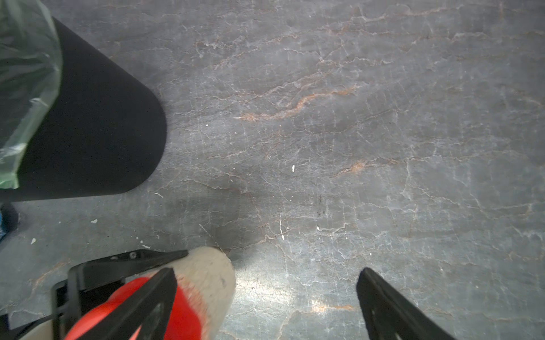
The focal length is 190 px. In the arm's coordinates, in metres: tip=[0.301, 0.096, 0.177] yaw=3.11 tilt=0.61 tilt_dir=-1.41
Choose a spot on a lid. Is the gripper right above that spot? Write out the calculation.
Lid: at (182, 318)
Spot straight below the gripper: (283, 226)
Gap right in the image: about -0.056 m
Gap up in the image: about -0.033 m
Image right, in the arm's axes = (cos(yaw), sin(yaw)) = (cos(3.11), sin(3.11)) = (-1.000, 0.032)
Image up, in the arm's axes = (-sin(yaw), cos(yaw)) = (-0.032, -1.000)
Move = gap right * image right + gap up * image up = -0.056 * (-1.000, 0.032) + (-0.033) * (-0.032, -1.000) = (0.057, 0.031) m
Target = tip + move = (0.301, 0.096) + (0.057, 0.031) = (0.358, 0.127) m
Distance to move = sqrt(0.057^2 + 0.031^2) = 0.065 m
Lined up (within 0.02 m)? 0.065 >= 0.02, so no
